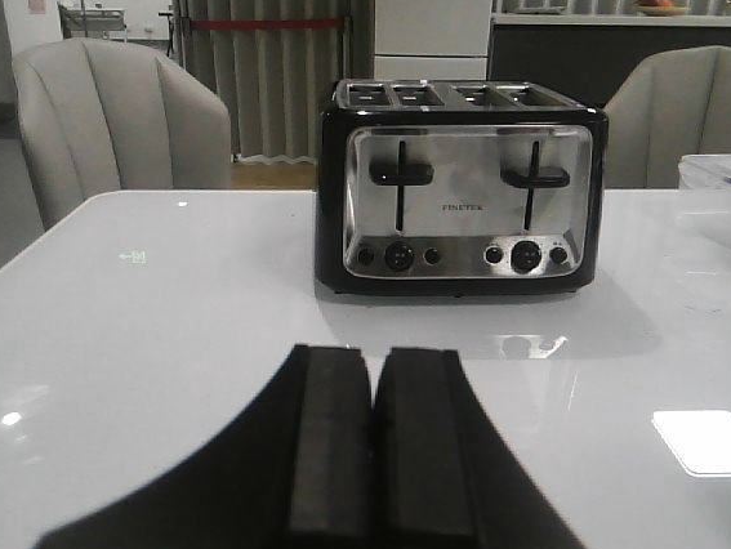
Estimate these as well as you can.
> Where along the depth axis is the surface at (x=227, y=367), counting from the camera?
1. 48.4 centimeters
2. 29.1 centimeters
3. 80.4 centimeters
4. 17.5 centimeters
1
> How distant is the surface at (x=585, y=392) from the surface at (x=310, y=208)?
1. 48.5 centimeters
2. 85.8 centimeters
1
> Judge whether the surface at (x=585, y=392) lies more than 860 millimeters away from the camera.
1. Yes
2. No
2
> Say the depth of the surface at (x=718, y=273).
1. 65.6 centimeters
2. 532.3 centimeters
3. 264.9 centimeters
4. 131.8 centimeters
1
